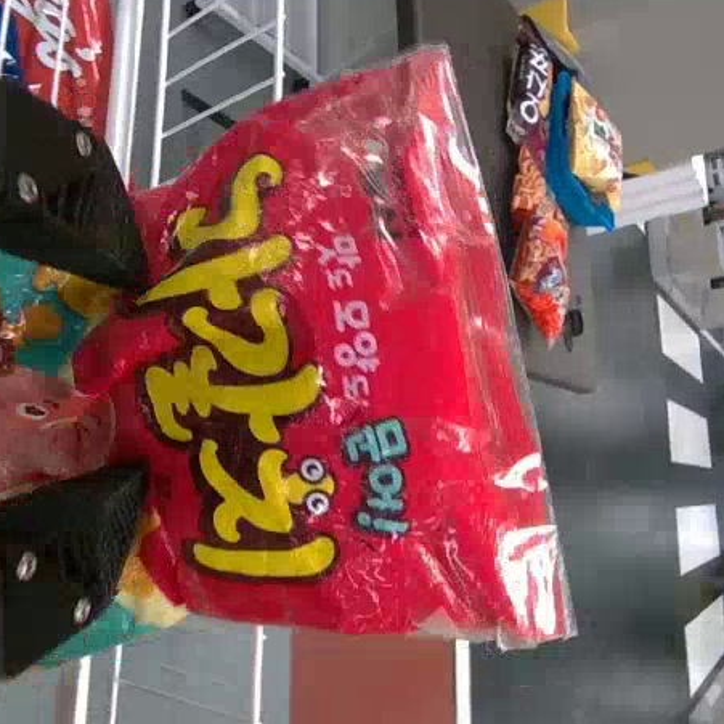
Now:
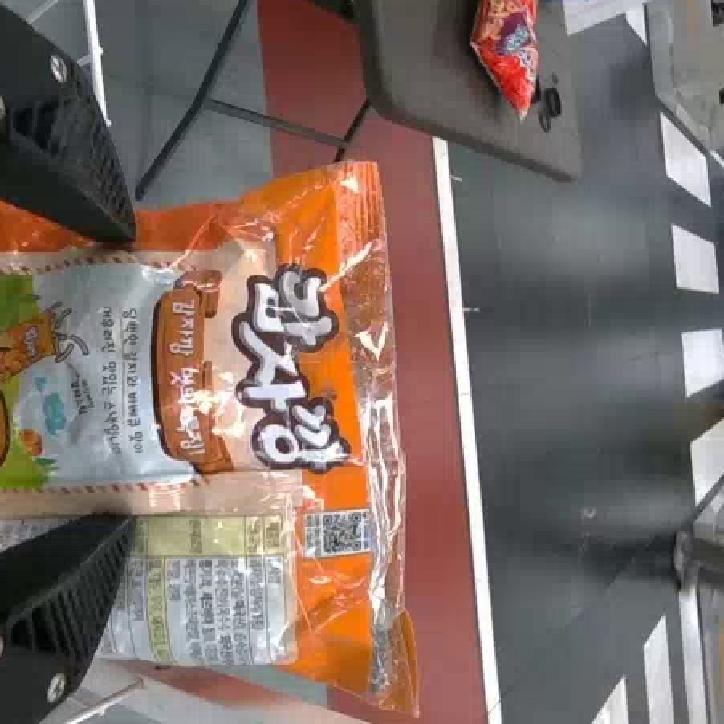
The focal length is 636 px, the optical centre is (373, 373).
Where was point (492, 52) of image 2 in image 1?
[528, 290]
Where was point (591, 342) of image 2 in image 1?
[588, 517]
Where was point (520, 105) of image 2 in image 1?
[551, 335]
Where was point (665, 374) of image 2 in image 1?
[661, 553]
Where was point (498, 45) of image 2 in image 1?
[535, 285]
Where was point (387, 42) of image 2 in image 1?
hidden
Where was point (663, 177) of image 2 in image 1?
[659, 353]
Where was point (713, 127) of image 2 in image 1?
[705, 309]
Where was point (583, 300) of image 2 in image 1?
[581, 474]
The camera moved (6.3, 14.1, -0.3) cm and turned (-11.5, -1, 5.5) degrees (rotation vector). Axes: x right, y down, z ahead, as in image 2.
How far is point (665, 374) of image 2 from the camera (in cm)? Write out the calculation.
In image 1: (661, 553)
Lens distortion: small
Without the rotation = (661, 553) rotated by (11.5, 1, -5.5) degrees = (675, 394)
Shift in y = 394 - 374 = 20 px
Pixels from centre = 394 - 373 = 21 px
Depth = (focal length · move down - pixels from centre · move ahead) / shift = (636 · 14.1 - 21 · (-0.3)) / 20 = (8967.6 - (-6.3)) / 20 = 8973.9 / 20 = 448.7 cm
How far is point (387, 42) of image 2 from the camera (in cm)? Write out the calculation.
In image 1: hidden, so can't triangulate
Depth by eye ≈ 84.3 cm
